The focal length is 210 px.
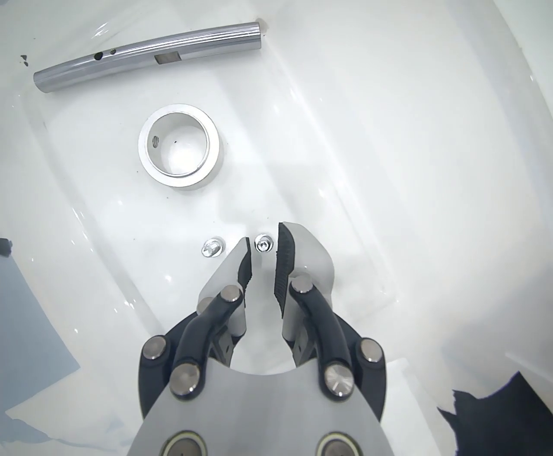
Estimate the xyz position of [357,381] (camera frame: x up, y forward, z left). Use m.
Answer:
(-0.045, 0.061, -0.027)

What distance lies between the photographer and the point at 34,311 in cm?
14.1

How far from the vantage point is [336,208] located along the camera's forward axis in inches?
5.68

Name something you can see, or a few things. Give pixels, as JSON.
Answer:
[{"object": "ring", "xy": [178, 146]}]

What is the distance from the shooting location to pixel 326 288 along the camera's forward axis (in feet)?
0.310

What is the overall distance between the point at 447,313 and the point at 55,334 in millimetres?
289

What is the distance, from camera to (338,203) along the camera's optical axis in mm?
144

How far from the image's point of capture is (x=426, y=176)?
0.472 feet

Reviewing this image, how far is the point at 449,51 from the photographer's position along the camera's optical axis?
14.0cm

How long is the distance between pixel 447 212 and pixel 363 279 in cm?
8.1

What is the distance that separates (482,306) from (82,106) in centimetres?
33.5

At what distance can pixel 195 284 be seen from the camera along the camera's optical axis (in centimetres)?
14.7

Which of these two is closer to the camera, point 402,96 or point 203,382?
point 203,382

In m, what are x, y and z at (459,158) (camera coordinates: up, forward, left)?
(0.054, 0.145, -0.146)

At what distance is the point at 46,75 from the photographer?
5.00 inches

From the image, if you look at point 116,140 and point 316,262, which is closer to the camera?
point 316,262

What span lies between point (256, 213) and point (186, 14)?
153mm

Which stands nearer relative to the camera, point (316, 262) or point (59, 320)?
point (316, 262)
